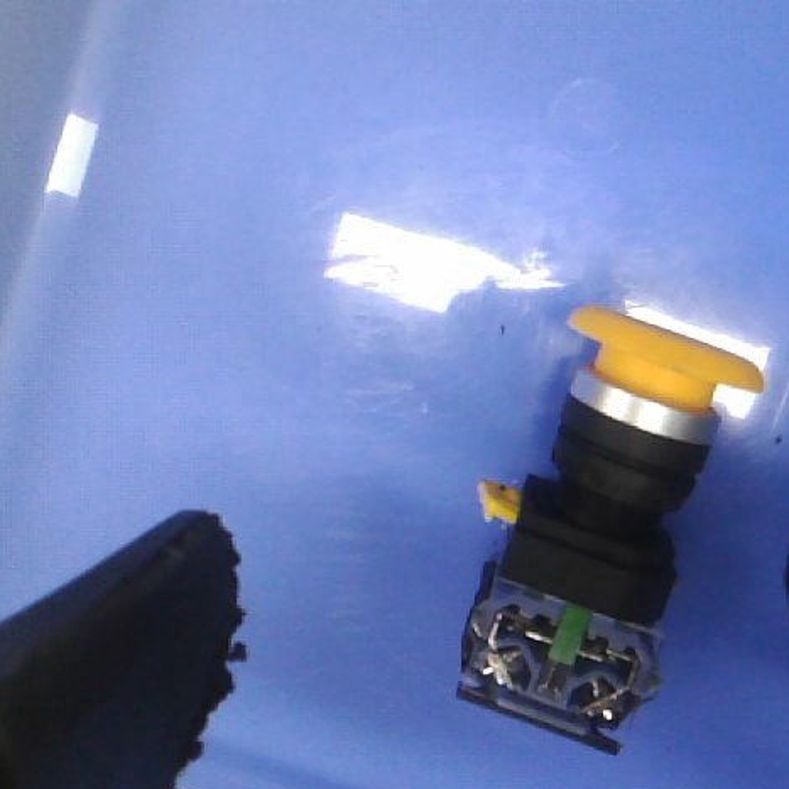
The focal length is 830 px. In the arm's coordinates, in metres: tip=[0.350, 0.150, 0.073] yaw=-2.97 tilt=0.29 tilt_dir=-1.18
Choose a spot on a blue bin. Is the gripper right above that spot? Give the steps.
Blue bin: at (276, 408)
Going straight down, the gripper lands at: (521, 521)
Error right in the picture: about -0.056 m
Error up in the picture: about 0.018 m
Picture right, in the arm's axes = (cos(yaw), sin(yaw)) = (cos(-2.97), sin(-2.97)) = (-0.985, -0.171)
Picture up, in the arm's axes = (-sin(yaw), cos(yaw)) = (0.171, -0.985)
Move = error right * picture right + error up * picture up = -0.056 * (-0.985, -0.171) + 0.018 * (0.171, -0.985) = (0.058, -0.008) m
New position = tip + move = (0.350, 0.150) + (0.058, -0.008) = (0.408, 0.142) m
Distance to move = sqrt(0.058^2 + (-0.008)^2) = 0.059 m
Lined up (within 0.02 m)? 0.059 >= 0.02, so no
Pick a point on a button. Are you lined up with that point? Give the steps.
Button: at (605, 522)
Going straight down, the gripper lands at: (521, 521)
Error right in the picture: about 0.017 m
Error up in the picture: about 0.000 m
Picture right, in the arm's axes = (cos(yaw), sin(yaw)) = (cos(-2.97), sin(-2.97)) = (-0.985, -0.171)
Picture up, in the arm's axes = (-sin(yaw), cos(yaw)) = (0.171, -0.985)
Move = error right * picture right + error up * picture up = 0.017 * (-0.985, -0.171) + 0.000 * (0.171, -0.985) = (-0.017, -0.003) m
New position = tip + move = (0.350, 0.150) + (-0.017, -0.003) = (0.333, 0.147) m
Distance to move = sqrt((-0.017)^2 + (-0.003)^2) = 0.017 m
Lined up (within 0.02 m)? 0.017 < 0.02, so yes
